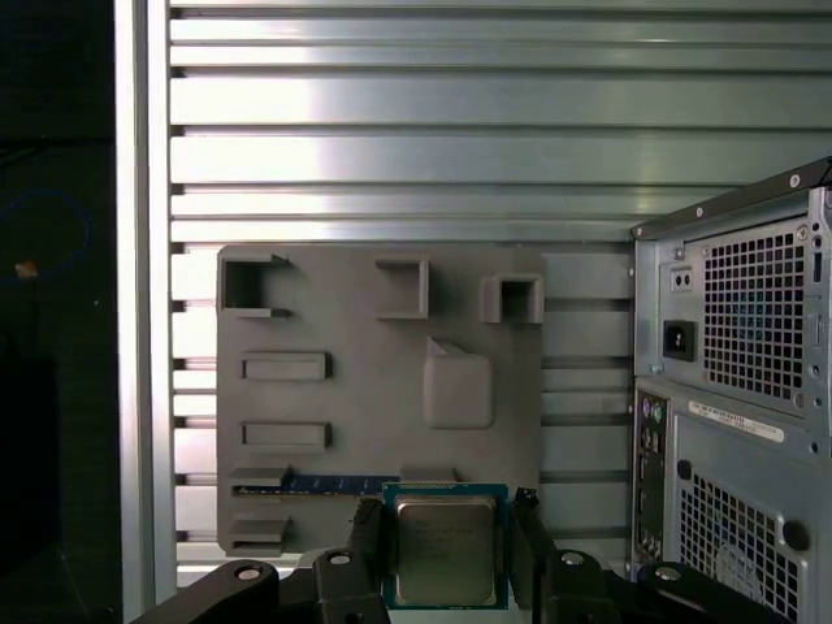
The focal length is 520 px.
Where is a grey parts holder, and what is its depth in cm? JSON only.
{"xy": [380, 377], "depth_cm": 34.7}
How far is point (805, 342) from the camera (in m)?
0.197
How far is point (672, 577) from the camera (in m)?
0.104
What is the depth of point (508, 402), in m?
0.349
